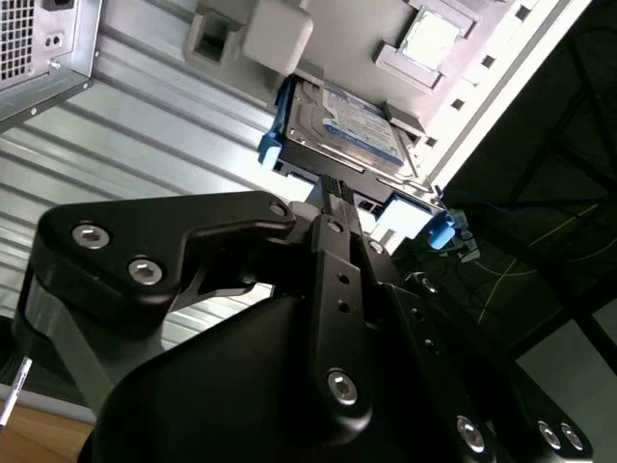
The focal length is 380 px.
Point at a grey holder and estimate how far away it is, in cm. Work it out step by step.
Pixel: (275, 40)
Opposite edges: (249, 22), (305, 47)
Span in the image = √((305 - 249)² + (47 - 22)²) = 61 px
Real span ≈ 2.9 cm
Depth = focal length · real span / span in the image = 380 · 2.9 / 61 = 18.1 cm
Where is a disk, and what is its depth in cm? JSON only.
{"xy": [353, 125], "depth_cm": 25.8}
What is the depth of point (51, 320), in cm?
7.4
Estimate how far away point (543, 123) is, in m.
1.177
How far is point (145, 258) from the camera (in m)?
0.075
